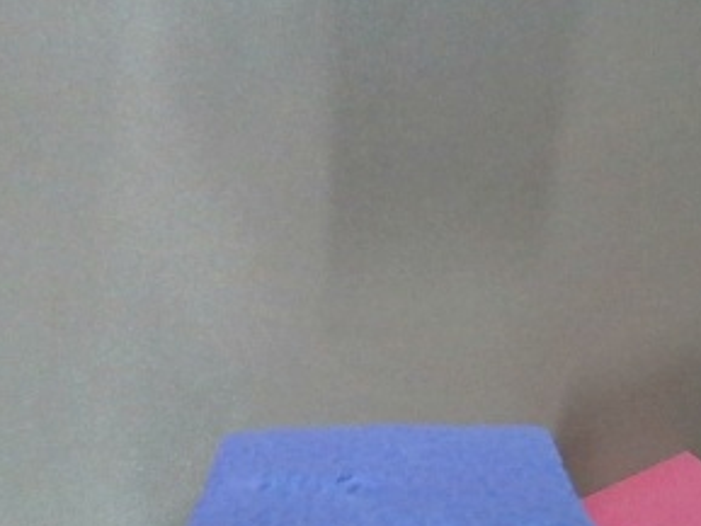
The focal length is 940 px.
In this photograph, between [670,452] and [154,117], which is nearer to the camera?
[154,117]

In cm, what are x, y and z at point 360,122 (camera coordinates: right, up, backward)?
(0.3, 4.1, -27.3)

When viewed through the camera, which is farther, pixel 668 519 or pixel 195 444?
pixel 195 444

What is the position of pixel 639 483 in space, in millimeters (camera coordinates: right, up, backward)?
(89, -68, -283)

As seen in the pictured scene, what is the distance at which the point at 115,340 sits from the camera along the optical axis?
0.912ft

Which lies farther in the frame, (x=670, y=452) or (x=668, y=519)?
(x=670, y=452)

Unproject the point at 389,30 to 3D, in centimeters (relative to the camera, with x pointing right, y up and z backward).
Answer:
(1.1, 6.7, -27.0)

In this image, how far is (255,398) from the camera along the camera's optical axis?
0.28 meters

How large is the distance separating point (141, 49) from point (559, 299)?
14.1cm

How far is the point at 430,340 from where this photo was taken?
28.2cm

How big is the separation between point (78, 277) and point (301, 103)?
80 millimetres

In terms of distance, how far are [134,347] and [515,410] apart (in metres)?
0.11

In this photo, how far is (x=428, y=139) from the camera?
0.899 ft

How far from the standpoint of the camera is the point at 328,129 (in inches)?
10.73

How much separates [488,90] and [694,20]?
6.7 cm

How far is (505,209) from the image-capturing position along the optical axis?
278mm

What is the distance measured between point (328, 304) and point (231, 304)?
28 mm

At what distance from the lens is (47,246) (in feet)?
0.90

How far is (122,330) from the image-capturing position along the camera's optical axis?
0.911 feet

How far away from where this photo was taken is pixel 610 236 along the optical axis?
11.04 inches

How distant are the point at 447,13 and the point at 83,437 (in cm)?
16.2
